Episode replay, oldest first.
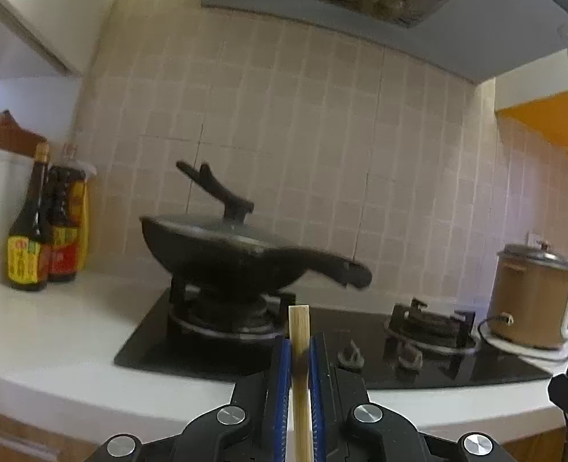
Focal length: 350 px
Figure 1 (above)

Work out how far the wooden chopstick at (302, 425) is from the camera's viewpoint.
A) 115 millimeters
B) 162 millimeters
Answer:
A
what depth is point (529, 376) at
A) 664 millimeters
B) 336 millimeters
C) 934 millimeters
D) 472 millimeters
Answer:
D
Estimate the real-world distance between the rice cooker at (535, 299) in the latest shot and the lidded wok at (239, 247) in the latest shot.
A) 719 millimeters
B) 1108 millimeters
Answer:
A
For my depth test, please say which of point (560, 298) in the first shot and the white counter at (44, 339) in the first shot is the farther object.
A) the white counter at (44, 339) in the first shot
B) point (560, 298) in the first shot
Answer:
B
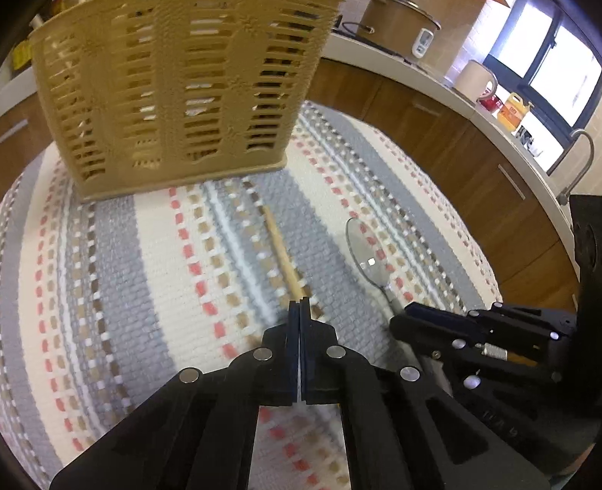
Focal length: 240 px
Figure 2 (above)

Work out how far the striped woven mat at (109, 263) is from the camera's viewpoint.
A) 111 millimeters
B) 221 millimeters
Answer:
A
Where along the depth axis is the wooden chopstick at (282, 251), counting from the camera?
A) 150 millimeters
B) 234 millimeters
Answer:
A
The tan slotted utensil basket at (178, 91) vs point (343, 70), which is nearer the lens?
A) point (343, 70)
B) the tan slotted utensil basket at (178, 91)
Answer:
B
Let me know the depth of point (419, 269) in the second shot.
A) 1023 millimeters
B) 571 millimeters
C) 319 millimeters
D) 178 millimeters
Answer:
D
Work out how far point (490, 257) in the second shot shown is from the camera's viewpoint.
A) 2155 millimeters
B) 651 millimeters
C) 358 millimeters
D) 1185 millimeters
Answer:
B
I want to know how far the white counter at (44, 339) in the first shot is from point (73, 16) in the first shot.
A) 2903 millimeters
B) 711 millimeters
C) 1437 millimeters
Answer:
B
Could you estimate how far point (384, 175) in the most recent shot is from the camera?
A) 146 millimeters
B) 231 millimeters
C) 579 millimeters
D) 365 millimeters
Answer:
B
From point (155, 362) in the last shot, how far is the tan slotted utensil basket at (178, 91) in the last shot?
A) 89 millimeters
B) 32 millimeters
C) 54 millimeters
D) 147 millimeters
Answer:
D
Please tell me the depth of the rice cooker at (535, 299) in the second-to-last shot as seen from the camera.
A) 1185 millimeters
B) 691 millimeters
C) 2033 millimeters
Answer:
B
